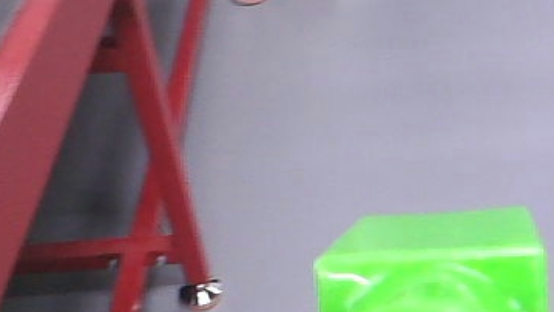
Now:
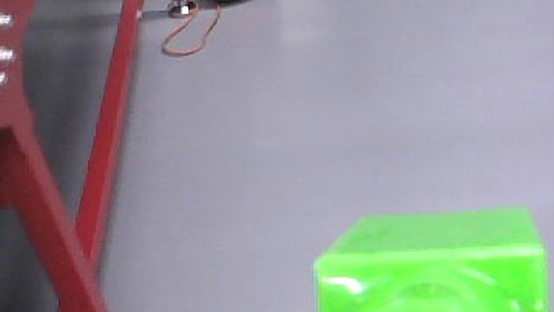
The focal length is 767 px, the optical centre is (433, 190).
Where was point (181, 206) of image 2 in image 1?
[245, 127]
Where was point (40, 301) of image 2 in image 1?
[123, 195]
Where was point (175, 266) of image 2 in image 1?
[238, 174]
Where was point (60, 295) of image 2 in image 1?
[153, 157]
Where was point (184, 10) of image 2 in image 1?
out of view
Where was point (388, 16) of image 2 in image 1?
out of view
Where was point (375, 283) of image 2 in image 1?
moved
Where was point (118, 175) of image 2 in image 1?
[190, 99]
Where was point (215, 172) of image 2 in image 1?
[275, 101]
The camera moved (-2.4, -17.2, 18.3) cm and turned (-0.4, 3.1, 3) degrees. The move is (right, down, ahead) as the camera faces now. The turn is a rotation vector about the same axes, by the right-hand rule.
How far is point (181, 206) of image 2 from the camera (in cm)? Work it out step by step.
Match in image 1: (245, 127)
Lens distortion: small
Corrected for the turn = (245, 127) rotated by (0.4, -3.1, -3) degrees = (197, 132)
Shift in y = 132 − 206 = -74 px
Pixels from centre = 132 − 190 = -58 px
Depth = (focal length × move down − pixels from centre × move ahead) ÷ shift = (767 × (-17.2) − (-58) × 18.3) ÷ (-74) = (-13192.4 − (-1061.4)) ÷ (-74) = -12131 ÷ (-74) = 163.9 cm
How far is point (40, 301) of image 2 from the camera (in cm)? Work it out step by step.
Match in image 1: (123, 195)
Lens distortion: small
Corrected for the turn = (123, 195) rotated by (0.4, -3.1, -3) degrees = (74, 207)
Shift in y = 207 − 301 = -94 px
Pixels from centre = 207 − 190 = 17 px
Depth = (focal length × move down − pixels from centre × move ahead) ÷ shift = (767 × (-17.2) − 17 × 18.3) ÷ (-94) = (-13192.4 − 311.1) ÷ (-94) = -13503.5 ÷ (-94) = 143.7 cm
